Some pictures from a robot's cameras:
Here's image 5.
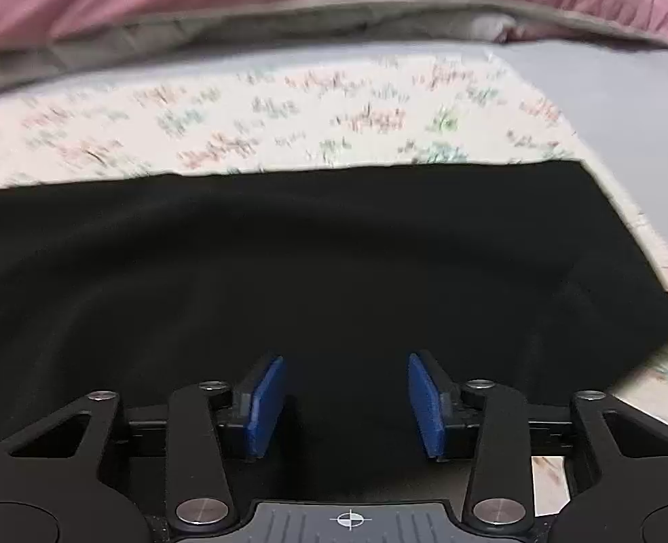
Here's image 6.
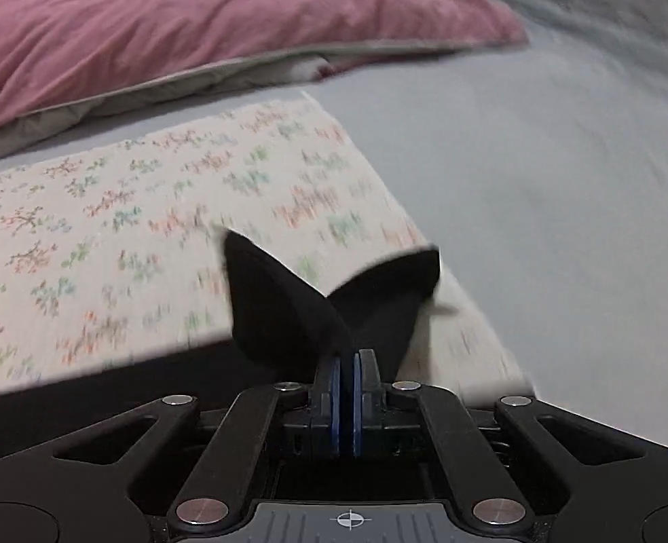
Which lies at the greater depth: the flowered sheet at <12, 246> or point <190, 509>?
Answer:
flowered sheet at <12, 246>
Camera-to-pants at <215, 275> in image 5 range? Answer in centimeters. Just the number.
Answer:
22.5
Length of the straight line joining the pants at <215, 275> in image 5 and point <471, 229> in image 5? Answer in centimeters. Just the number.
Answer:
12.3
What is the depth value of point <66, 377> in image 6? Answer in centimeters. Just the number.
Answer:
29.2
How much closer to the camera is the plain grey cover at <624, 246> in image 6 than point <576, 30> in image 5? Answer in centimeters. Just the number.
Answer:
15.1
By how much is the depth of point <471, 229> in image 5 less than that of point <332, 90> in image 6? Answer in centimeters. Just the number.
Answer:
38.7
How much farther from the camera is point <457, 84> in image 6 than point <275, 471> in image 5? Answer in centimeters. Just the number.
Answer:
46.4
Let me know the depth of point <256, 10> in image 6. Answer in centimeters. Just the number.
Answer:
60.9
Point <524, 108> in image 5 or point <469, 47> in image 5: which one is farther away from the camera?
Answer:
point <469, 47> in image 5
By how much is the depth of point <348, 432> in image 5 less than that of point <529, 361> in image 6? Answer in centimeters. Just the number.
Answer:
11.3
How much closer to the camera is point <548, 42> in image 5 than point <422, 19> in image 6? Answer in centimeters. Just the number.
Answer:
18.9
